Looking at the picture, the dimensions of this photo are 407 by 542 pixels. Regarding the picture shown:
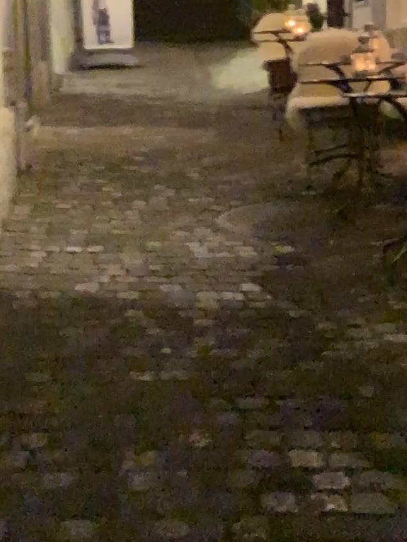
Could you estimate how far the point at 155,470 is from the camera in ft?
8.57

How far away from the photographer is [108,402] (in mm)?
2989

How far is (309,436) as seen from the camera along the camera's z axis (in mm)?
2815

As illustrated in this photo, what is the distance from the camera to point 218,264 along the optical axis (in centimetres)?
437

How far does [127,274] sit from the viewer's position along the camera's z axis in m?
4.21

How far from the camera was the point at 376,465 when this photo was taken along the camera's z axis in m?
2.67
